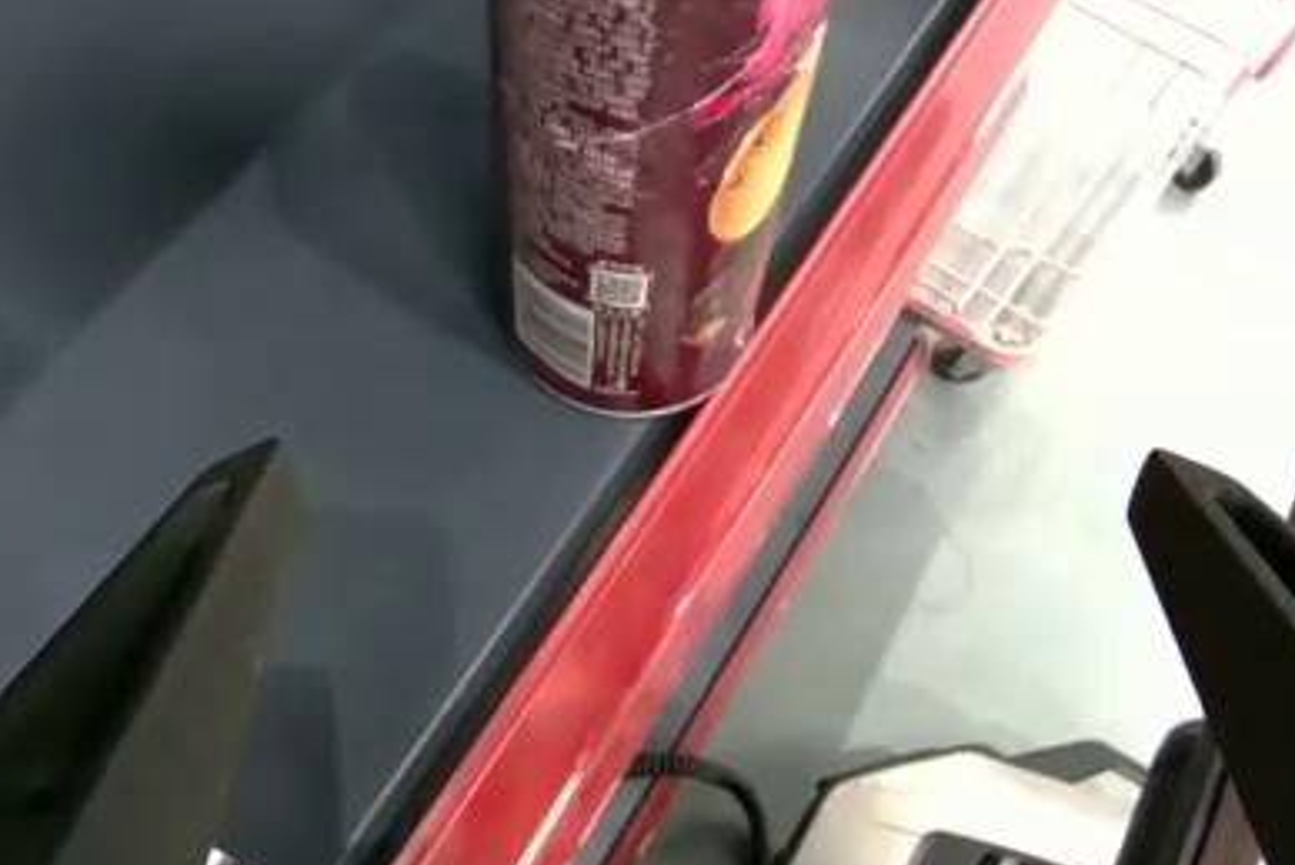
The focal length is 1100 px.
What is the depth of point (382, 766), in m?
0.24
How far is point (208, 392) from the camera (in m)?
0.28
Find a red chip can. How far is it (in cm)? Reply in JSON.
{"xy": [659, 8], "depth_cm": 17.5}
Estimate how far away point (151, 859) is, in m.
0.09
